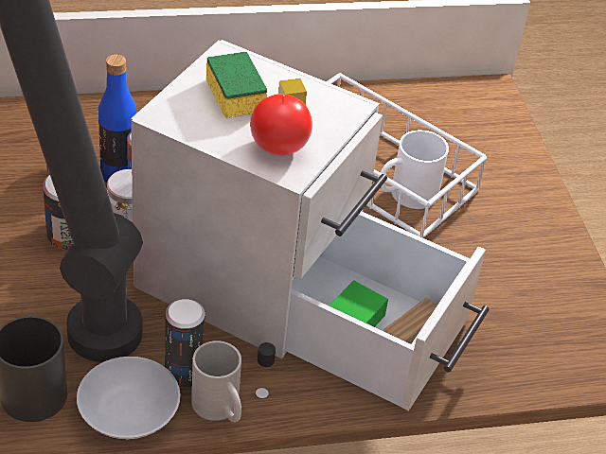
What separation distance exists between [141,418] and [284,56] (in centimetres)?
80.9

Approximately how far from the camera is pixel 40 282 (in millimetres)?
1869

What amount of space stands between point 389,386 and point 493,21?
2.749ft

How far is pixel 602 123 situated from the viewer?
375.7cm

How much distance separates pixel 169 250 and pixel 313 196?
288 mm

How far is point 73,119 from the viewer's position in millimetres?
1524

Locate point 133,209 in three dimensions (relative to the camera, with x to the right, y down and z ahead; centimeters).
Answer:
(-24.2, -2.5, 177.3)

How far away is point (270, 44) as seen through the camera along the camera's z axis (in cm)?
221.8

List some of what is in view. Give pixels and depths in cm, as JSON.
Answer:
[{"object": "bowl", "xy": [128, 397], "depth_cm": 172.2}, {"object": "cap", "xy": [266, 355], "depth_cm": 176.9}]

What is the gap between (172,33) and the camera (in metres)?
2.163

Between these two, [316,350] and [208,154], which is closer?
[208,154]

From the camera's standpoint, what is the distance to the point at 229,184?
1633 millimetres

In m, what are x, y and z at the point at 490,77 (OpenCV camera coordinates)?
(0.354, -0.282, 2.340)

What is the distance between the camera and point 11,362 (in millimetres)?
1711

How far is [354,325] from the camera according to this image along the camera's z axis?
5.556 ft

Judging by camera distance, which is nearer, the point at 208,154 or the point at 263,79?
the point at 208,154

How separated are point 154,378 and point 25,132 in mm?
594
